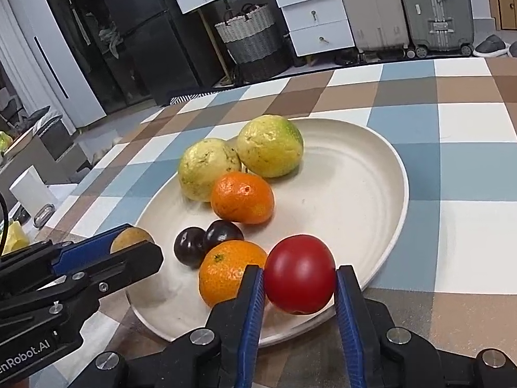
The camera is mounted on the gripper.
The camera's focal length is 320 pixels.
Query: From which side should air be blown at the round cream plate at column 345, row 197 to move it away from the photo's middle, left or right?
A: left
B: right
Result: A
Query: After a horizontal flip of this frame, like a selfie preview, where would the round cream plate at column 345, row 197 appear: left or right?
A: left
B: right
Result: A
